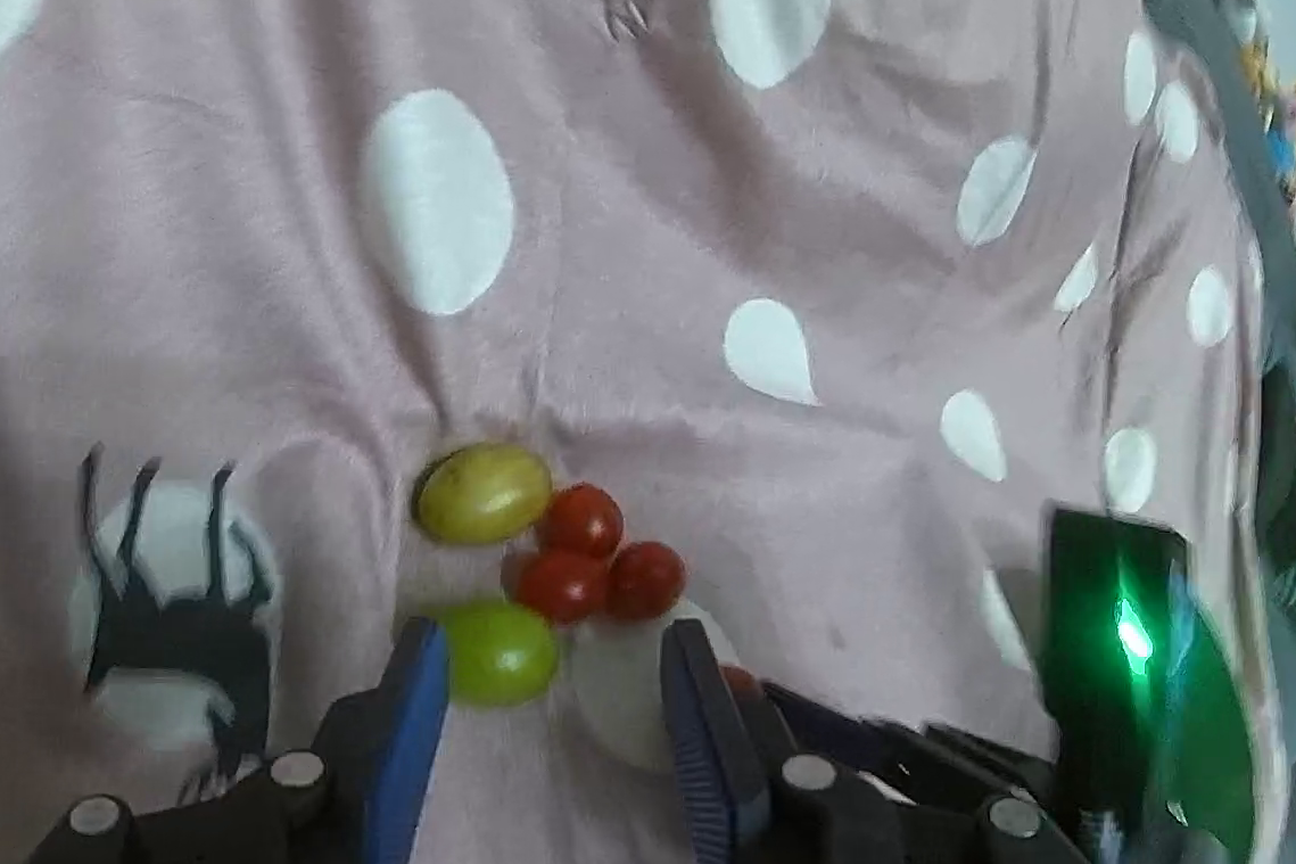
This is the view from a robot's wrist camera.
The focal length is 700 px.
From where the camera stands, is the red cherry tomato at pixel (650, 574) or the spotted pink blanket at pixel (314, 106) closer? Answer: spotted pink blanket
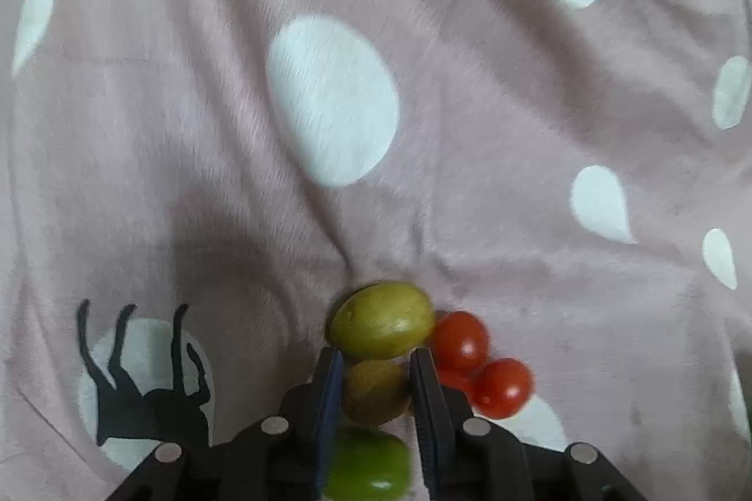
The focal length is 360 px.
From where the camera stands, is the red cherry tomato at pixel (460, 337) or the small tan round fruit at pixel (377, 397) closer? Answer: small tan round fruit
